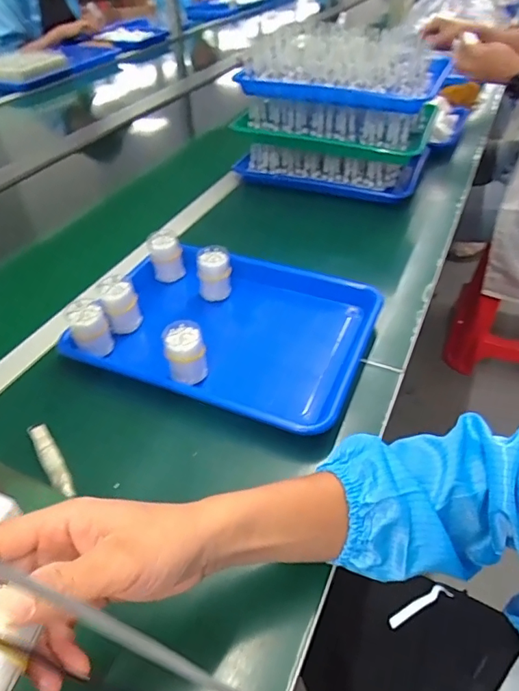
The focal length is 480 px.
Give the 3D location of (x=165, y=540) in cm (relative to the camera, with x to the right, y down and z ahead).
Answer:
(-5.3, 10.9, 26.8)

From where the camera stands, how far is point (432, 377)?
1.506 metres

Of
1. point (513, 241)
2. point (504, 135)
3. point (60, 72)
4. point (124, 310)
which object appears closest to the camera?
point (124, 310)

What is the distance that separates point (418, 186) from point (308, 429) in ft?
1.933

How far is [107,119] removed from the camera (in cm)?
229.9

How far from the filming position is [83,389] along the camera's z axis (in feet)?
1.709

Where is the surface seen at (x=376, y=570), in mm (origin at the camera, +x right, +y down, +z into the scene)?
(85, 163, 348)

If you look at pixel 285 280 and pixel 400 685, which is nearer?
pixel 400 685

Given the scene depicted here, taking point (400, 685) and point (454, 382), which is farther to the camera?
point (454, 382)

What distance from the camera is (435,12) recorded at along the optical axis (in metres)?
1.534

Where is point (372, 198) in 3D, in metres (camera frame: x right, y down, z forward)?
(0.198, -0.260, 0.845)

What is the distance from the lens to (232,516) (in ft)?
0.991

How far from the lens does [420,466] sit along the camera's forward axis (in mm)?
360

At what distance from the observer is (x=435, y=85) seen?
0.816 meters

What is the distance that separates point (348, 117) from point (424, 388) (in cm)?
92.7

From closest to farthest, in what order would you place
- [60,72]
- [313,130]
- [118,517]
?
[118,517], [313,130], [60,72]

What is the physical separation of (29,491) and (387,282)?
2.138ft

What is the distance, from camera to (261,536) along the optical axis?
30.9cm

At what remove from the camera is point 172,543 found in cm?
26.9

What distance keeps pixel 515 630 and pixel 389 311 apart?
361mm

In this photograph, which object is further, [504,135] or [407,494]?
[504,135]

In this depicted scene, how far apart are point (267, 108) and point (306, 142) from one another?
121mm

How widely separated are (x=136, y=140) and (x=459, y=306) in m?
1.805
